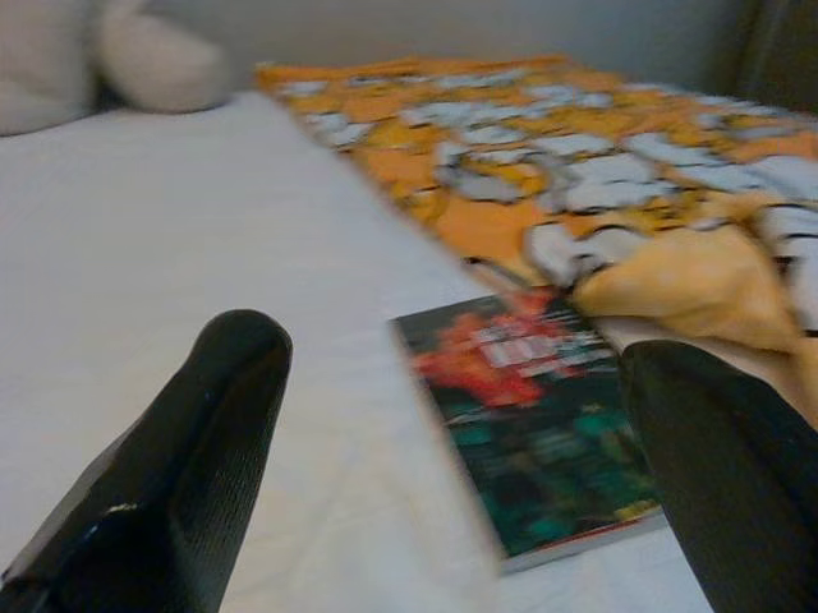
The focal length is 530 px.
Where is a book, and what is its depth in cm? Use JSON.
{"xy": [515, 369], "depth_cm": 34.3}
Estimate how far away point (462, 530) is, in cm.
26.0
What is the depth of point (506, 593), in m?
0.236
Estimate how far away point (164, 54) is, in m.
0.878
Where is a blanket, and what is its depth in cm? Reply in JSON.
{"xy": [660, 201], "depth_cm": 57.2}
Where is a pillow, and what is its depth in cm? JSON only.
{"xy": [160, 67], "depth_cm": 87.8}
